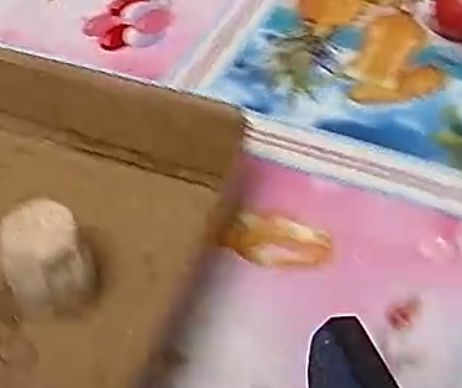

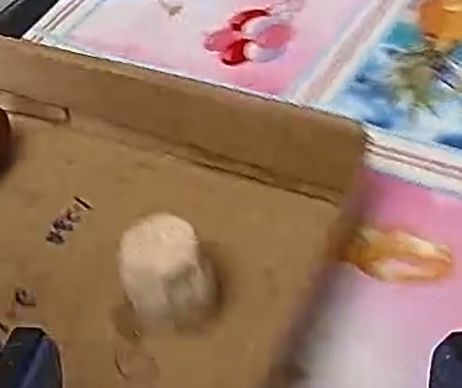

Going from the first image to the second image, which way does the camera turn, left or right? Left
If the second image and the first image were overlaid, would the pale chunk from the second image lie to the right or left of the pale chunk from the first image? Right
